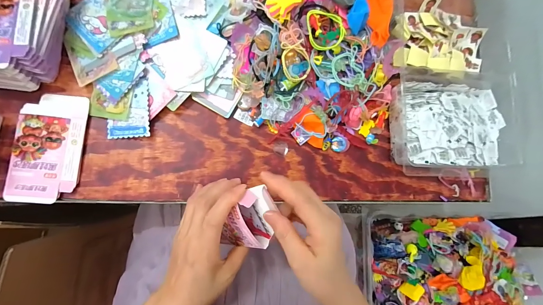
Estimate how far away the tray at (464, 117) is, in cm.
43.1
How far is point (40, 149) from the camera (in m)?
0.36
